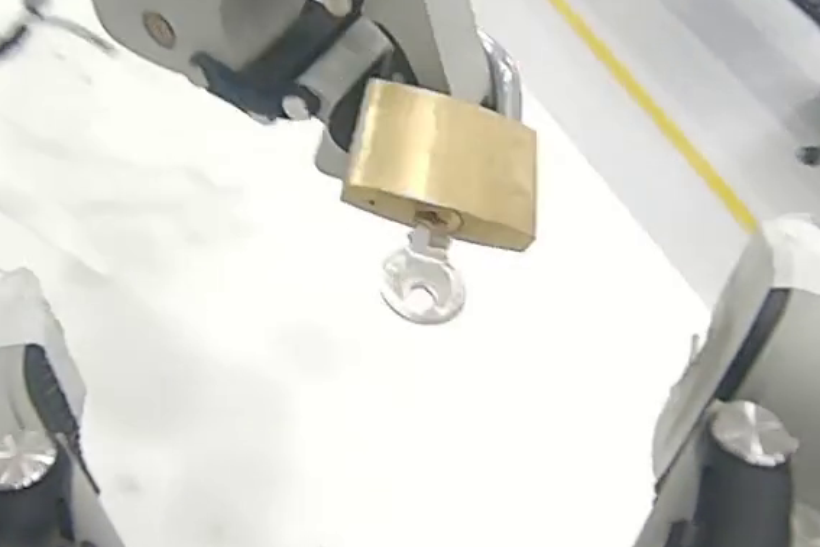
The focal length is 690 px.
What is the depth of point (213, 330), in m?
0.34
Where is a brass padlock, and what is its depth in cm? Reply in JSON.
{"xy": [433, 159], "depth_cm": 15.2}
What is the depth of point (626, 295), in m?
0.48
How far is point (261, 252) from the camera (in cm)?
38.2
